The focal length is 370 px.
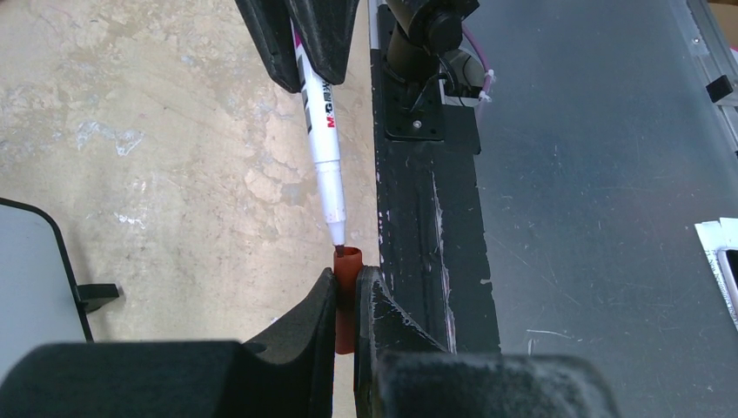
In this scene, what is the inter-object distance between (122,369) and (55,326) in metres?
0.308

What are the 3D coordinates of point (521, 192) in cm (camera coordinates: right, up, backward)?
(16.6, 2.3, -42.0)

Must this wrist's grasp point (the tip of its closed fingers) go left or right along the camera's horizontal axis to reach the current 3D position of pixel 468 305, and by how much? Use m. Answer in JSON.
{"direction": "right", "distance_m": 0.099}

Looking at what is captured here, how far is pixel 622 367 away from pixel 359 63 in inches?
17.14

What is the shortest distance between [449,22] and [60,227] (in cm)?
38.8

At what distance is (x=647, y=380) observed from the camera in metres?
0.367

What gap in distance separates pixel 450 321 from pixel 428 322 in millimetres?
21

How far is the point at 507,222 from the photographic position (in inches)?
15.84

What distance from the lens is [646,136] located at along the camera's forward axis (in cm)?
49.2

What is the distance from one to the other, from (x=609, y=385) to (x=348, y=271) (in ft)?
1.167

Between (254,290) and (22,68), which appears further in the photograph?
(22,68)

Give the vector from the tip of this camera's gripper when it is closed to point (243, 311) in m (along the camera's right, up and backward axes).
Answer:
(-0.107, -0.062, -0.177)

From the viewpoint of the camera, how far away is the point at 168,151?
364mm

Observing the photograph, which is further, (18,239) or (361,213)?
(361,213)

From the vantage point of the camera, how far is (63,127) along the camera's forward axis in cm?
35.3

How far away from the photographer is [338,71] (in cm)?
11.7

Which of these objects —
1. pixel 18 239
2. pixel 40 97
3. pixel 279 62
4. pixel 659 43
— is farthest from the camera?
pixel 659 43

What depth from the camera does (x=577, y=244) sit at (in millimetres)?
410

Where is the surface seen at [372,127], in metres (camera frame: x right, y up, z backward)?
(-0.002, 0.095, -0.421)

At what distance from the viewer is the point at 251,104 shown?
40.2cm

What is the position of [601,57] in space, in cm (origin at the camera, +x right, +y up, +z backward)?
(32.7, 22.2, -53.3)

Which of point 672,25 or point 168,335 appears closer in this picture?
point 168,335

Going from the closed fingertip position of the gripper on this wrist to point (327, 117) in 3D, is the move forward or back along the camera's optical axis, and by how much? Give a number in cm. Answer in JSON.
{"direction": "back", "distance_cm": 2.5}

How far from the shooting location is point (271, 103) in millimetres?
407

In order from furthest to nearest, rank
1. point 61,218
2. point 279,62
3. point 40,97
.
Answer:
1. point 40,97
2. point 61,218
3. point 279,62

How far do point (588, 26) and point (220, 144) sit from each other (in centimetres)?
54.9

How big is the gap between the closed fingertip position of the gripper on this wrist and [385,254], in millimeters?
221
